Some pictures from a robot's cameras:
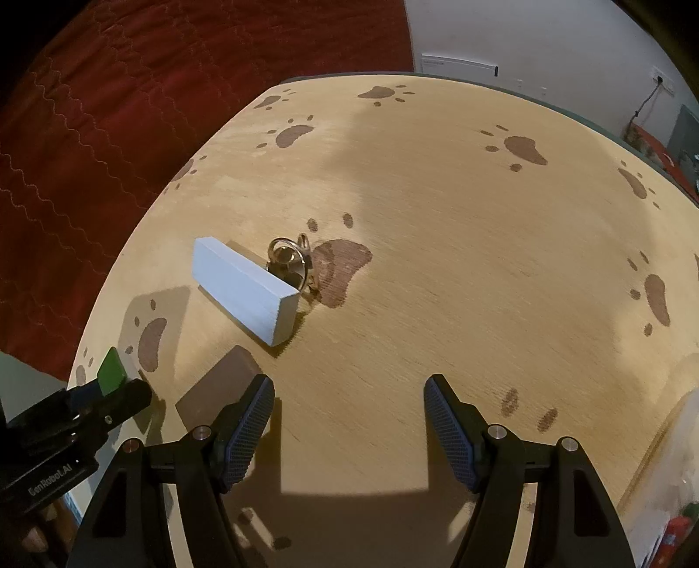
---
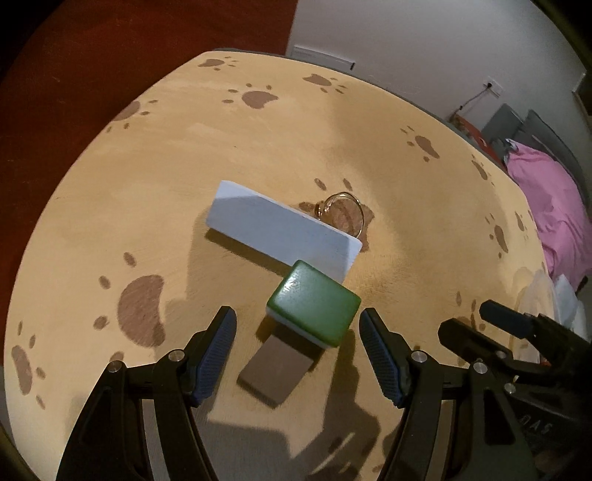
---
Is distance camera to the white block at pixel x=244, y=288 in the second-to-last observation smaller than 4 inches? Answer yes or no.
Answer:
no
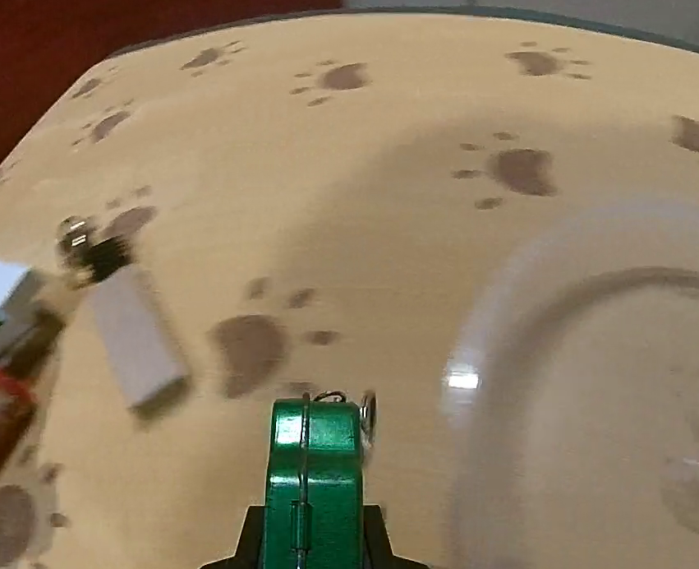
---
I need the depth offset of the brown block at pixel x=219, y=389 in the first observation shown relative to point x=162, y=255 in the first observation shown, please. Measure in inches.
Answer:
Looks like -3.0 inches.
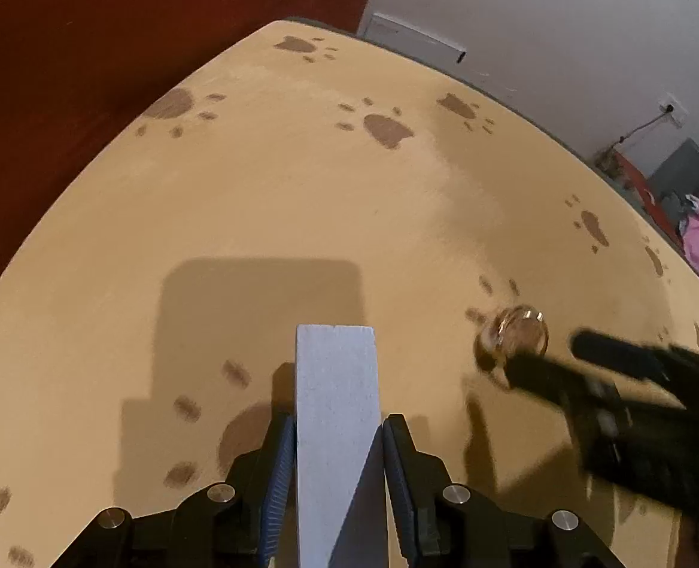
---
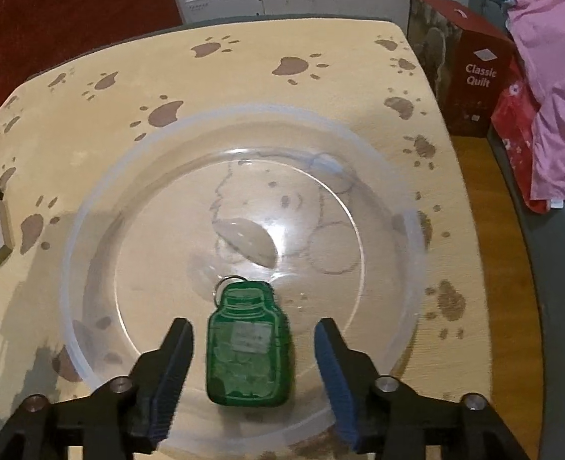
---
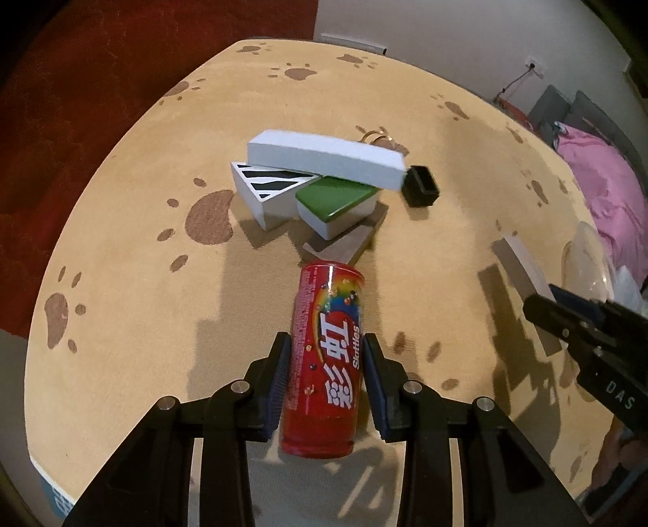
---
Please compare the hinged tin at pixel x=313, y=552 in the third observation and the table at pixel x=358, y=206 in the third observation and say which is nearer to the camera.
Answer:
It's the hinged tin.
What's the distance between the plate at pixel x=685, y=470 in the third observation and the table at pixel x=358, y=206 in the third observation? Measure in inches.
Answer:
I'd say 8.0 inches.
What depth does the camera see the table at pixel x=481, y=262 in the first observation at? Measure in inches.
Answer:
About 5.4 inches.
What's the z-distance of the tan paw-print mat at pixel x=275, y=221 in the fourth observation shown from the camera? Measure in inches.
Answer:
The camera is 7.3 inches from the tan paw-print mat at pixel x=275, y=221 in the fourth observation shown.
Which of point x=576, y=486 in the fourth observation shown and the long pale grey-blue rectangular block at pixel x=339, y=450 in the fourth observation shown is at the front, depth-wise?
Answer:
I'd say the long pale grey-blue rectangular block at pixel x=339, y=450 in the fourth observation shown.
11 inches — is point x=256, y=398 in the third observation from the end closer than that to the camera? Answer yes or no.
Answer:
yes
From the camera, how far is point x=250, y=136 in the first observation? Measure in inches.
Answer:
Approximately 9.8 inches.
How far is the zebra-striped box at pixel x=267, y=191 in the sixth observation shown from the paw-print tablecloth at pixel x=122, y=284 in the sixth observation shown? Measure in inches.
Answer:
Roughly 4.5 inches.
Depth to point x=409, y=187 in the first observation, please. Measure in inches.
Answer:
I'd estimate 6.6 inches.
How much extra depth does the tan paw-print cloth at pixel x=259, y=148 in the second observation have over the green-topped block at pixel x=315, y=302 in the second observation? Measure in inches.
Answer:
By about 2.9 inches.
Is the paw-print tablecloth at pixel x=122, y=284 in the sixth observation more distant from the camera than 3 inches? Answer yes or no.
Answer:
yes
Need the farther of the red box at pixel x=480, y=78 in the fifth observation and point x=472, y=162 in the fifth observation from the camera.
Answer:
Point x=472, y=162 in the fifth observation is deeper.
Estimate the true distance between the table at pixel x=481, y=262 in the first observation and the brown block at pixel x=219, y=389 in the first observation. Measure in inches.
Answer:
It comes to 6.2 inches.
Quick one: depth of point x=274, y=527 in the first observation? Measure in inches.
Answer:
Looks like 4.1 inches.
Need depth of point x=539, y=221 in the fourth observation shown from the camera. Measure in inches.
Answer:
10.4 inches from the camera.
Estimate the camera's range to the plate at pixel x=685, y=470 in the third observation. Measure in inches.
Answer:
It's about 6.3 inches away.
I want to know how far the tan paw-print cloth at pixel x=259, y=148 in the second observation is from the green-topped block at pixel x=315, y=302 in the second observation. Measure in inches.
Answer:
Straight line: 5.4 inches.
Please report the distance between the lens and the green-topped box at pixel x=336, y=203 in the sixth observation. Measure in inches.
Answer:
I'd estimate 5.0 inches.
